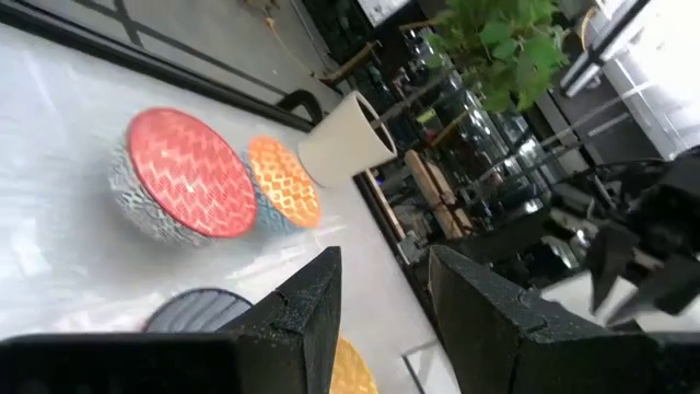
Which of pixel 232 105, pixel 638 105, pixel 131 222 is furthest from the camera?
pixel 638 105

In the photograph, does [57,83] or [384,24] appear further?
[384,24]

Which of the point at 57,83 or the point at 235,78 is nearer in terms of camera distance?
the point at 57,83

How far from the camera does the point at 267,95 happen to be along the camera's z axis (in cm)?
253.1

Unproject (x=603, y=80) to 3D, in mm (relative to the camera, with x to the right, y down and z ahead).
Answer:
(2594, -1243, 3640)

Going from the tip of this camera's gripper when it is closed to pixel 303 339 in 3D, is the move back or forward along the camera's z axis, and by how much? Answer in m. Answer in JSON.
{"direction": "back", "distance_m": 0.052}

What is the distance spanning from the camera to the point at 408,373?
22.16 inches

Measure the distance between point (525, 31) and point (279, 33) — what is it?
345.6 centimetres

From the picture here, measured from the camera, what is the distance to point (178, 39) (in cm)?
189.5

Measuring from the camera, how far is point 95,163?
276mm

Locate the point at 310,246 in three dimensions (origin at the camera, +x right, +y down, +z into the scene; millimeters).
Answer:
(-61, 66, 500)

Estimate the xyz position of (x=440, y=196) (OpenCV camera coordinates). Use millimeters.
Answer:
(510, -22, 2086)

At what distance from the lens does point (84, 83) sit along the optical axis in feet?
1.00

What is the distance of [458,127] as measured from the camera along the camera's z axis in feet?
11.59

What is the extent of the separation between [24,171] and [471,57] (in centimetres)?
55.1

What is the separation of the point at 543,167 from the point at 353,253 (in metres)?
3.96

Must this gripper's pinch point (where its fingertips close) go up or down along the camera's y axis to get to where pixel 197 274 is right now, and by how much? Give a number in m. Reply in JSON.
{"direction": "down", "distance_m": 0.046}

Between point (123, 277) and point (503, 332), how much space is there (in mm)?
270

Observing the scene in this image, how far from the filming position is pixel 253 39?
282.1cm

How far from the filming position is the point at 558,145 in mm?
3891

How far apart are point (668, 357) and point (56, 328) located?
0.27 metres

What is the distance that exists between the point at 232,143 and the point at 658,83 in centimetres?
421.0

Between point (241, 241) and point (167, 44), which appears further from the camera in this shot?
point (167, 44)

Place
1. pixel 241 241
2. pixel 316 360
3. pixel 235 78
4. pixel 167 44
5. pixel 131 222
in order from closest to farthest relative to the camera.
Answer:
pixel 316 360 < pixel 131 222 < pixel 241 241 < pixel 167 44 < pixel 235 78

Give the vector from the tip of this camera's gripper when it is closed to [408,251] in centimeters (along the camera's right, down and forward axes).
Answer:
(11.9, 10.1, 72.6)

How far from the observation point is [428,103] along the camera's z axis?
356.1 cm

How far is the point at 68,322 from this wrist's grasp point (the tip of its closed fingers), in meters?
0.21
